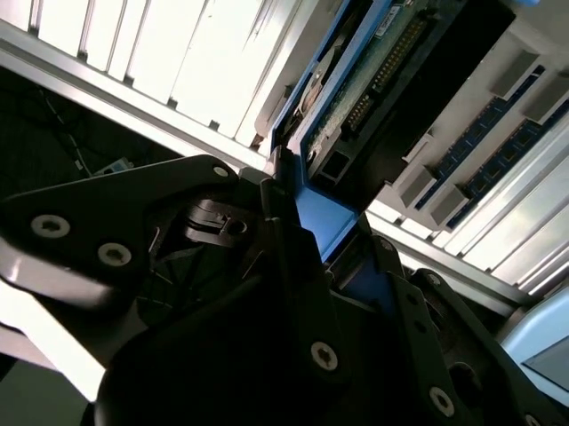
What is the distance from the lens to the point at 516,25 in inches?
9.96

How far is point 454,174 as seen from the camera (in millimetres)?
309

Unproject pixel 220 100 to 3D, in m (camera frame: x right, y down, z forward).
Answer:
(-0.053, -0.094, 0.299)

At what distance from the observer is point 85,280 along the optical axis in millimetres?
62

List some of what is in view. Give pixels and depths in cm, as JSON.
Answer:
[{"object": "disk", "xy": [373, 80], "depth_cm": 11.3}]

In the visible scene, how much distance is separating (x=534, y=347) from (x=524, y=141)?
241 millimetres

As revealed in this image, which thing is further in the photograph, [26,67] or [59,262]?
[26,67]

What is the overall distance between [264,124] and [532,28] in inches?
8.30

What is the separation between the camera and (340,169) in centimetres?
12.1

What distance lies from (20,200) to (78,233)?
0.52 inches

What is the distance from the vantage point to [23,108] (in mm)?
1156

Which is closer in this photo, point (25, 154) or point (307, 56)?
point (307, 56)

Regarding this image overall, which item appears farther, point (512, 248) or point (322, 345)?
point (512, 248)

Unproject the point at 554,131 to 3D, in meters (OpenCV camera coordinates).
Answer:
(0.232, -0.068, 0.297)

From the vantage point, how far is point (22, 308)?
66mm

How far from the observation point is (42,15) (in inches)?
10.76

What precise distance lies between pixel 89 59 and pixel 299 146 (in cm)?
23.5

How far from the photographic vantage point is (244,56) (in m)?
0.281
